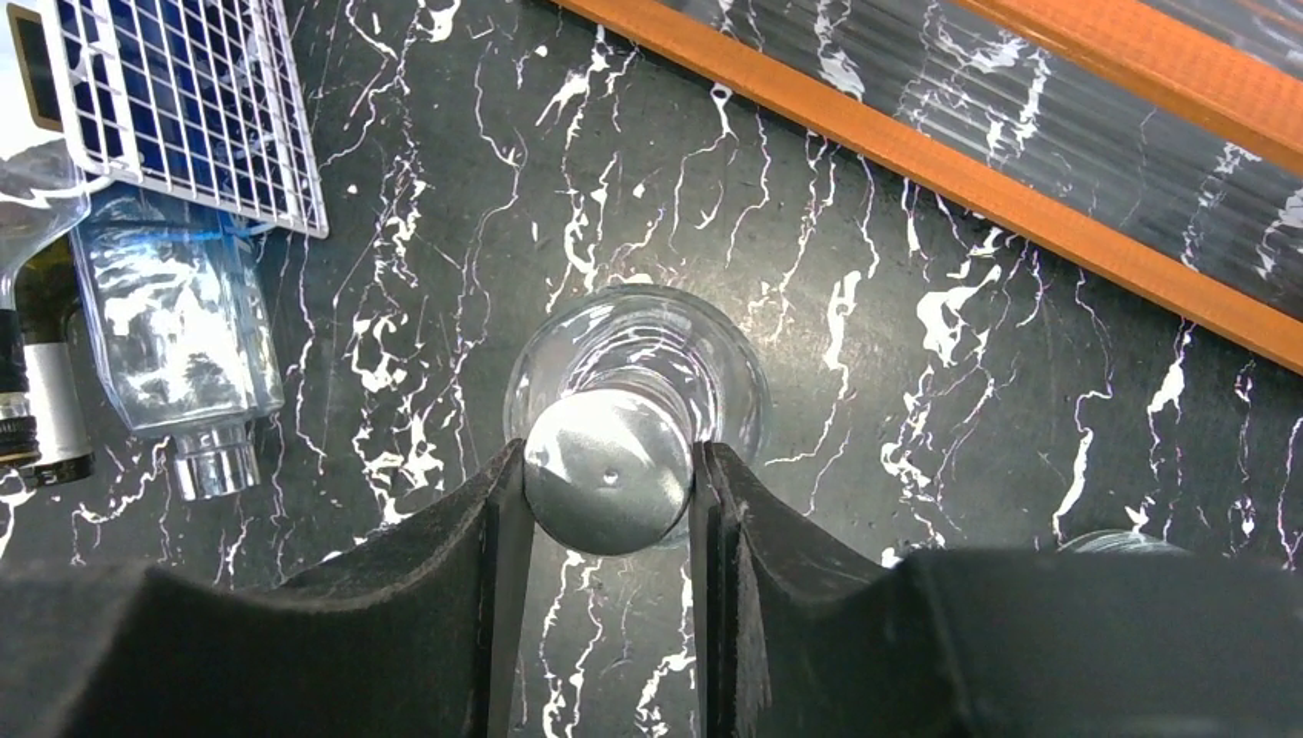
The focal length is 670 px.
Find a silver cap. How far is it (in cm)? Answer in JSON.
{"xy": [609, 454], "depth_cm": 12.5}
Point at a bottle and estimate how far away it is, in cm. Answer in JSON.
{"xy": [179, 329], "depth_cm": 29.7}
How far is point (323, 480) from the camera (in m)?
0.367
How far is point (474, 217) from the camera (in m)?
0.357
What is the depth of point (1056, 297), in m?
0.349
